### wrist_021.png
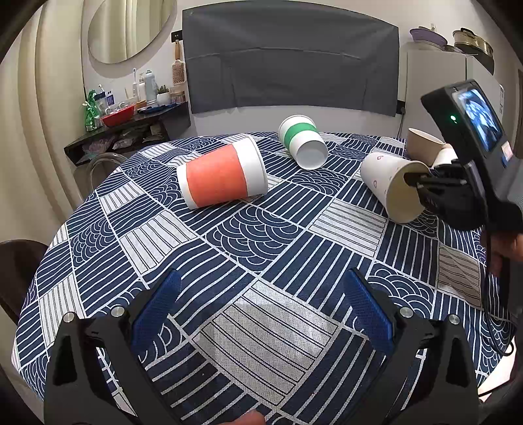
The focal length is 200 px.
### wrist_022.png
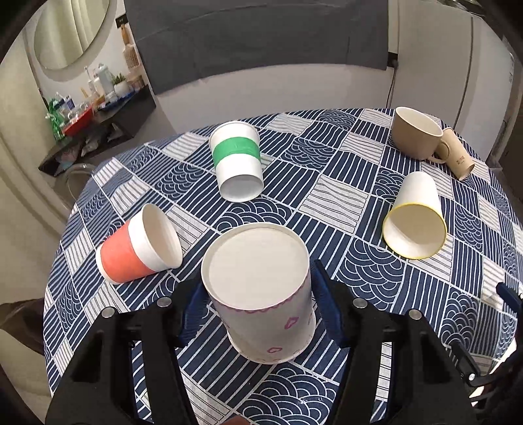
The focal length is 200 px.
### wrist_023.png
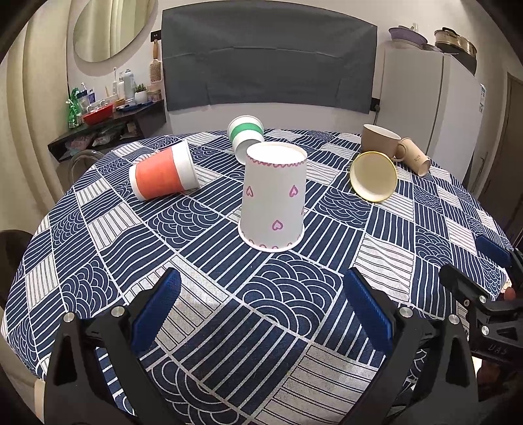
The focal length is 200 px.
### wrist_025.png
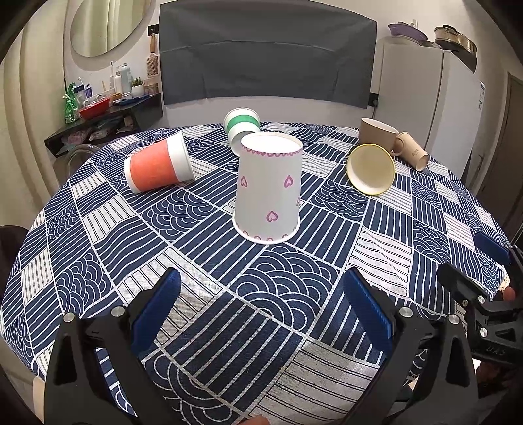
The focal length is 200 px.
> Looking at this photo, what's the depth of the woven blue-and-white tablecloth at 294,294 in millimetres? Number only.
153
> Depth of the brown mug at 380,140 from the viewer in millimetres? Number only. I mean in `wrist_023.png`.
367
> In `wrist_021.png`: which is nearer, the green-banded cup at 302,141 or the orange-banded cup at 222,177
orange-banded cup
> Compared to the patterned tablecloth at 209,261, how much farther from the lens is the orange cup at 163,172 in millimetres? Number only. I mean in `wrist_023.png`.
46
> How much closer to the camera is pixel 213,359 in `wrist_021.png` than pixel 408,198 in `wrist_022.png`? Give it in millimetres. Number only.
53
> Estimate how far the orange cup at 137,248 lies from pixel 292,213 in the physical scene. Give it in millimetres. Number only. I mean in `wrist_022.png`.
173
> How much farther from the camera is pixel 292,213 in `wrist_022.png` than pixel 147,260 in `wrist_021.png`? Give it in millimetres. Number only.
69
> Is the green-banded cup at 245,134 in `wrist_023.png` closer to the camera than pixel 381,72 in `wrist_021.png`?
yes
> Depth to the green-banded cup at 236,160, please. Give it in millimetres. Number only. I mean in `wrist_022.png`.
221
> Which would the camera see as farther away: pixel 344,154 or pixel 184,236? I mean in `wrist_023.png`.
pixel 344,154
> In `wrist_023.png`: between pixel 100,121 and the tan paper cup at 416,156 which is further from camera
pixel 100,121
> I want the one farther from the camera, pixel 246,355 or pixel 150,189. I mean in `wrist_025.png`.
pixel 150,189
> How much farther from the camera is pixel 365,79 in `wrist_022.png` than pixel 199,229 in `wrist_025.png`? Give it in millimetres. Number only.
539
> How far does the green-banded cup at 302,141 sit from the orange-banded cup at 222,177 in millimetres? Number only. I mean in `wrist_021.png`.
144
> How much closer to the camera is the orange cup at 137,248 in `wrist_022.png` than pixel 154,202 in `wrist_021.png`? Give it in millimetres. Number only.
89
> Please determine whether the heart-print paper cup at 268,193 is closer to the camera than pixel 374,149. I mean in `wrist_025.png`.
yes
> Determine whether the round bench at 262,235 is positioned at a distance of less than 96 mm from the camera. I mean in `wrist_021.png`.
no
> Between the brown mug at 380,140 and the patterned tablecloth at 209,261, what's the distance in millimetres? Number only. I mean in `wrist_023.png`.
419
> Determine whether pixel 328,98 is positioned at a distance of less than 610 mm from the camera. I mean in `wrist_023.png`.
no
